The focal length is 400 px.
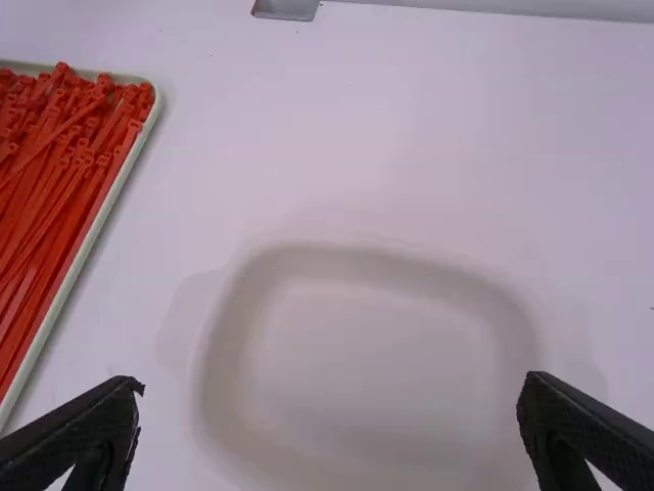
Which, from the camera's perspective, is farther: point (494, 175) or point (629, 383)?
point (494, 175)

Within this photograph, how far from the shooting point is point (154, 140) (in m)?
0.341

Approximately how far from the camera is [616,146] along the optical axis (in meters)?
0.300

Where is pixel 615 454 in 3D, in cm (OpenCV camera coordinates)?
(4.6, 3.3, 6.4)

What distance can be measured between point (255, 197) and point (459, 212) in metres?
0.152

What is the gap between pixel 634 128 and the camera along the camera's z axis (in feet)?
1.001

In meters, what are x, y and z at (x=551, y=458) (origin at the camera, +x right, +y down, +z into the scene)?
(0.046, 0.043, 0.082)

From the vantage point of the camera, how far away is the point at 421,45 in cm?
36.0

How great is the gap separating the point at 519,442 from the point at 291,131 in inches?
10.63

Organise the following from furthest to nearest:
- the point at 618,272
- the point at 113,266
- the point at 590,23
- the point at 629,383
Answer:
the point at 590,23 > the point at 113,266 > the point at 618,272 > the point at 629,383

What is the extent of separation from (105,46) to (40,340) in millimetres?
294

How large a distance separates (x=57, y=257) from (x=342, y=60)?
0.283m

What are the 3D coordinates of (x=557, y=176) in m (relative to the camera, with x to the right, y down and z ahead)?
(0.169, -0.055, 0.294)

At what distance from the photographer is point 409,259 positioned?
0.797 ft

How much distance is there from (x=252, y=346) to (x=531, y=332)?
0.544 feet

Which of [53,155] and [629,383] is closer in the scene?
[629,383]

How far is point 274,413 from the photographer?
24.3cm

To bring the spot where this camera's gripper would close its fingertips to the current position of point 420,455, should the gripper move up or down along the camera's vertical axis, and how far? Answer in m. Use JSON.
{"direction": "down", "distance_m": 0.082}

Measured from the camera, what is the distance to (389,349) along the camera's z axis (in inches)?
9.95

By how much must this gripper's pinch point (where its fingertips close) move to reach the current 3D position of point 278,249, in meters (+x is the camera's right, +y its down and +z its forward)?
(-0.032, -0.036, 0.156)

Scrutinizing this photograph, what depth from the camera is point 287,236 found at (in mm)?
293

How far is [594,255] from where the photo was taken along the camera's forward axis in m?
0.268

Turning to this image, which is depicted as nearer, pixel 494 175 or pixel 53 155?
pixel 494 175

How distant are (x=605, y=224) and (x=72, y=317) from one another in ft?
1.248

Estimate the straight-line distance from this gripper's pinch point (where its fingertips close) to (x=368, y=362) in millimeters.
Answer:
162

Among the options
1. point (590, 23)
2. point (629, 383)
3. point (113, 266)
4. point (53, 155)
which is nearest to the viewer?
point (629, 383)

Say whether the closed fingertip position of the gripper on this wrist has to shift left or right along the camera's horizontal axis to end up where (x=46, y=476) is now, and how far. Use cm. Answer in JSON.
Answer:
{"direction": "left", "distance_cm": 4.8}
